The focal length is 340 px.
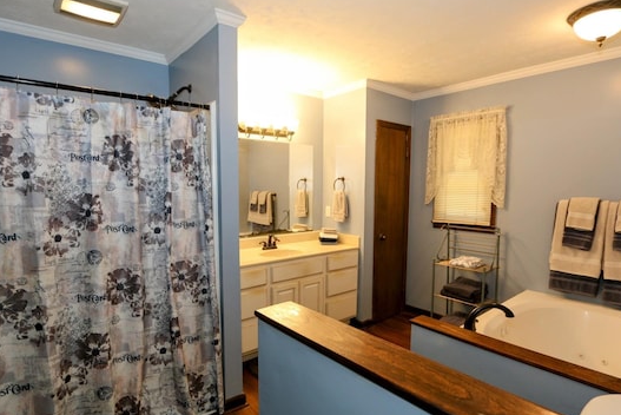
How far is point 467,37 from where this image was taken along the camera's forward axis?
7.67 ft

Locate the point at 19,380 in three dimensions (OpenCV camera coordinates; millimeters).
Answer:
(-1402, 834, 1641)

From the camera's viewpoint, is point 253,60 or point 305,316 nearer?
point 305,316

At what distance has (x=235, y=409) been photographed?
2.16 metres

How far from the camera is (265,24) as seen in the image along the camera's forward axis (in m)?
2.18

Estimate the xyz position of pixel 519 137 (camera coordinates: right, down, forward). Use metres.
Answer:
(1.86, -0.62, 3.02)

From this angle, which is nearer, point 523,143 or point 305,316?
point 305,316

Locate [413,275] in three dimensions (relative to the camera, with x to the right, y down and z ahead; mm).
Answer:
(1166, 772, 3814)

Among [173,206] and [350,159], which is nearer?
[173,206]

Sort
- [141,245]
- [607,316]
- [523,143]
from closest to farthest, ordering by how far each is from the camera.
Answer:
[141,245] → [607,316] → [523,143]

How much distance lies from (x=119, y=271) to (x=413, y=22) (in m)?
2.26

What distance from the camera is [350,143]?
3.46m

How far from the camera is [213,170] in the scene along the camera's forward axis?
2132mm

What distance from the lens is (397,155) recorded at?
12.0 feet

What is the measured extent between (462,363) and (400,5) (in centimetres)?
190

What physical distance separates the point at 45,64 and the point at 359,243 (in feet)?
9.25

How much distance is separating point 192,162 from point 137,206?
15.7 inches

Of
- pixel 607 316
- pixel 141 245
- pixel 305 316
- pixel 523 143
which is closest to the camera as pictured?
pixel 305 316

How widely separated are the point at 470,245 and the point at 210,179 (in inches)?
102

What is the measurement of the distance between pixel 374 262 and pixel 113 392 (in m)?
2.42

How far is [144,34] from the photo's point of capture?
2.35 meters

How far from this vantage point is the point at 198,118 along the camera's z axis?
2078mm

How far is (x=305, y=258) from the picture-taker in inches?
117
